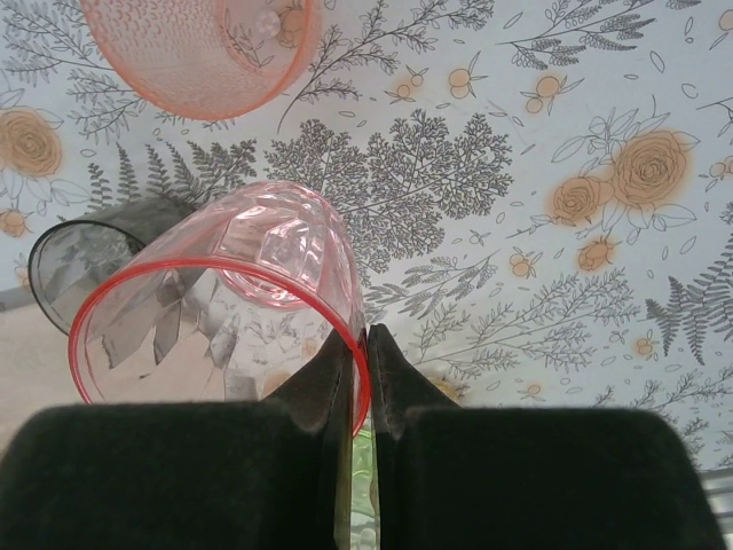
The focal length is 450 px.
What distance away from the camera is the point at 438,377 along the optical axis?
12.75 inches

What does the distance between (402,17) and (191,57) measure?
107 mm

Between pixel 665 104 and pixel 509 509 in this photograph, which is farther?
pixel 665 104

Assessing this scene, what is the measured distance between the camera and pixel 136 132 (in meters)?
0.261

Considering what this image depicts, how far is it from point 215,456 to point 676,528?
3.2cm

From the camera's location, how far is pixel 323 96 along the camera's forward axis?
248 millimetres

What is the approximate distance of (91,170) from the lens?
0.272m

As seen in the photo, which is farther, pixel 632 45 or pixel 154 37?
pixel 632 45

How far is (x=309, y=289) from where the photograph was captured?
0.380 ft

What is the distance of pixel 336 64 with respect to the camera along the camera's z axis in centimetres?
24.1

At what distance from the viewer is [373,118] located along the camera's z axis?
0.825 feet

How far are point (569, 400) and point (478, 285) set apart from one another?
119mm

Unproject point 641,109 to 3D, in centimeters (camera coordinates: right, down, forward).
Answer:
(14.9, -8.9, 24.3)

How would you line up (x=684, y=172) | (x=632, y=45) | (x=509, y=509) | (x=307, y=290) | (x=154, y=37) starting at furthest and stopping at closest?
(x=684, y=172) > (x=632, y=45) > (x=154, y=37) > (x=307, y=290) > (x=509, y=509)

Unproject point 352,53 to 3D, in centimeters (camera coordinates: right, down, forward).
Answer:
(-0.9, -11.7, 23.8)

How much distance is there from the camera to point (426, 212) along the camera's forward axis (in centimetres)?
27.3

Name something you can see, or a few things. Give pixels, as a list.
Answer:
- pink glass (218, 332)

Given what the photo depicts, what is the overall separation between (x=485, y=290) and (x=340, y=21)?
17.9cm
